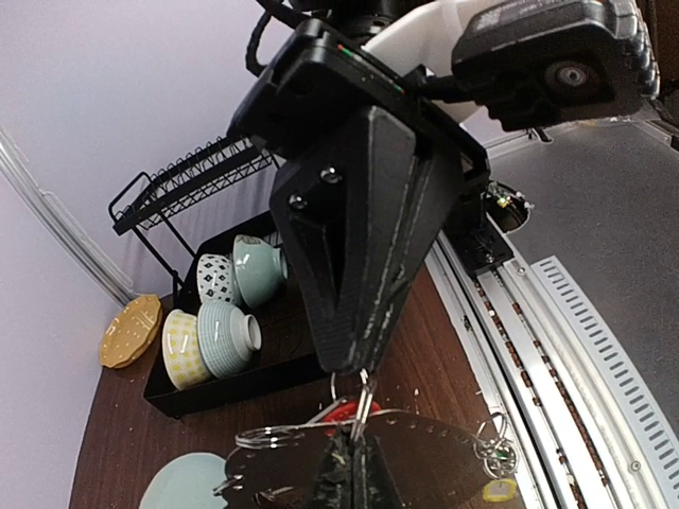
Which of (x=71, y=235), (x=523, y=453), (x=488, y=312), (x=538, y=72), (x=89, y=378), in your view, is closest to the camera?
(x=538, y=72)

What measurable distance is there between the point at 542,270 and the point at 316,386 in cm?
32.2

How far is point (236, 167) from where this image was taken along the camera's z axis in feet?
1.411

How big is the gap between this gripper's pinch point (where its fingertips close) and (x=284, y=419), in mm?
353

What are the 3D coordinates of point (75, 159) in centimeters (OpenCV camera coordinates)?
(-55.9, -21.5, 56.0)

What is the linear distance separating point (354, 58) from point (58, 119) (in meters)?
0.731

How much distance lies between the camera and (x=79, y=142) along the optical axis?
541 millimetres

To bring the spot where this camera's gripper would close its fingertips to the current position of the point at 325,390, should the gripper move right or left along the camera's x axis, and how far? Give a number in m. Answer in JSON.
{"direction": "left", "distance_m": 0.031}

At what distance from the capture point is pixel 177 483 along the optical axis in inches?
14.43

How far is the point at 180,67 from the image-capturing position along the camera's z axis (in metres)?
0.505

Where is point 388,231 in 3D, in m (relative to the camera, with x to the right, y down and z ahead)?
(0.011, -0.010, 0.102)

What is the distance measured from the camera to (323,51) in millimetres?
92

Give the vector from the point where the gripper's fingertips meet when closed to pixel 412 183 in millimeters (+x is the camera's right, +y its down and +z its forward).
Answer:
(19, -78, 15)

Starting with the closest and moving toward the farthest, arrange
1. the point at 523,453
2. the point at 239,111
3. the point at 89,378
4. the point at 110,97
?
the point at 239,111 → the point at 523,453 → the point at 110,97 → the point at 89,378

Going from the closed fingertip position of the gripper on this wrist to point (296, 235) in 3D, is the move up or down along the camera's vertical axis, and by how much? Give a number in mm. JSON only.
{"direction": "up", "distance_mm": 63}

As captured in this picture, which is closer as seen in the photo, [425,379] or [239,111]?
[239,111]

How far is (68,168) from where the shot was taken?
22.32 inches

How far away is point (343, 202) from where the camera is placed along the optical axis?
0.123 metres

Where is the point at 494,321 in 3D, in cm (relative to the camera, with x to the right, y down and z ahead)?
(17.4, 6.8, 40.0)

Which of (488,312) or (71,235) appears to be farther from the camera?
(71,235)

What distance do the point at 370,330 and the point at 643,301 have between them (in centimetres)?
40.3

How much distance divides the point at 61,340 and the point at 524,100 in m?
0.820

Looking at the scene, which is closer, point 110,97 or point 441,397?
point 441,397

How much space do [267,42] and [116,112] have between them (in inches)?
12.24

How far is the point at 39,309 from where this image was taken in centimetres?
52.7

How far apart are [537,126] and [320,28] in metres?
0.074

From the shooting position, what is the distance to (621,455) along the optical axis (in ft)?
0.758
